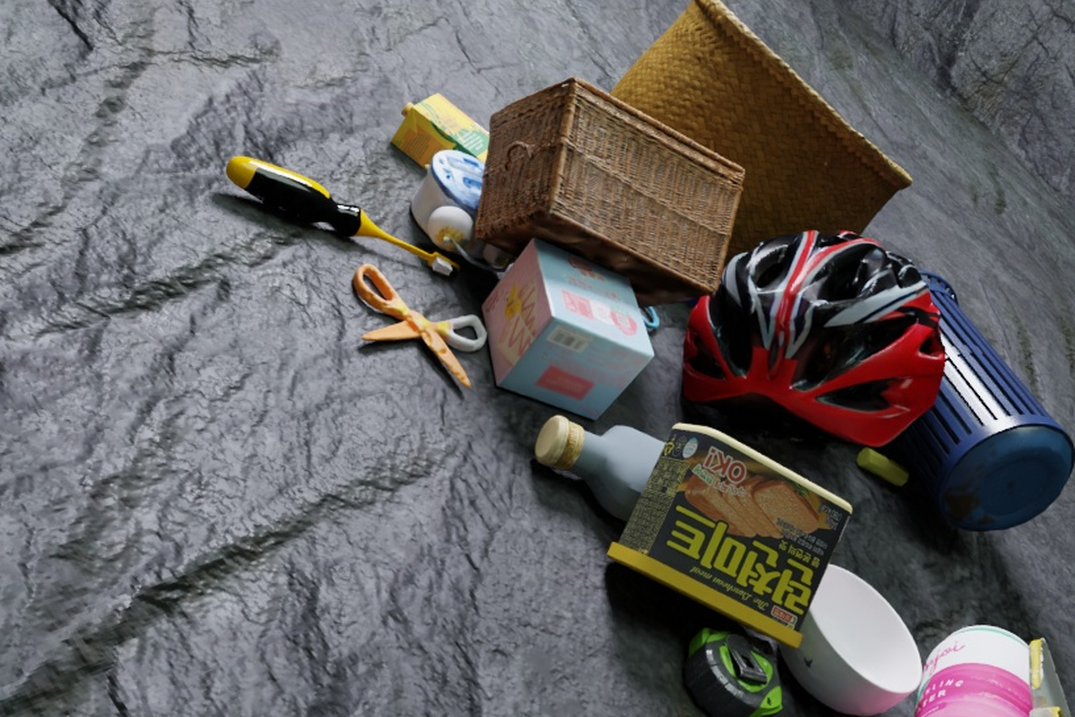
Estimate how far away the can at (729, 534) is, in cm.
79.8
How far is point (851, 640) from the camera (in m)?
0.81
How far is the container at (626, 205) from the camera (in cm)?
96.3
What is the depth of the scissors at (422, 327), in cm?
87.0
